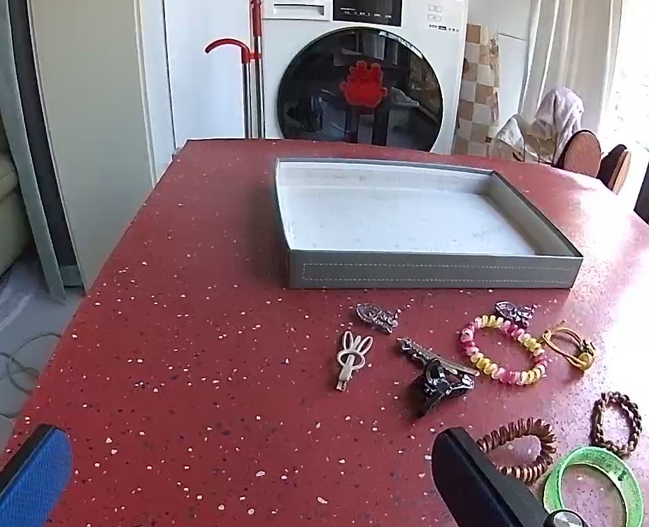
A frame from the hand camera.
What is the direct line distance between the point at (252, 299) and the point at (380, 77)?
[1] 165 centimeters
[2] 39 centimeters
[3] 63 centimeters
[4] 102 centimeters
4
What is the direct line distance between the point at (350, 487) and the point at (210, 321)?
[1] 10 centimeters
[2] 16 centimeters
2
What is the direct line distance between the point at (474, 117) and the point at (431, 347)?
[1] 123 centimeters
[2] 220 centimeters
1
What's the distance from my viewpoint to the point at (210, 321)?
[1] 31 centimeters
[2] 62 centimeters
[3] 125 centimeters
[4] 250 centimeters
1
How far is the point at (252, 299) from where the picture was taken?
[1] 33 centimeters
[2] 72 centimeters
1
How much distance separates the camera from the point at (380, 77)?
[1] 209 centimeters
[2] 380 centimeters
[3] 115 centimeters
[4] 690 centimeters
3
What's the z-distance of the point at (474, 117) from the camera?
[1] 226 centimeters
[2] 78 centimeters
[3] 133 centimeters
[4] 384 centimeters
3
How far off is the point at (390, 138) from whoever took this picture?
[1] 127 centimeters
[2] 59 centimeters
1
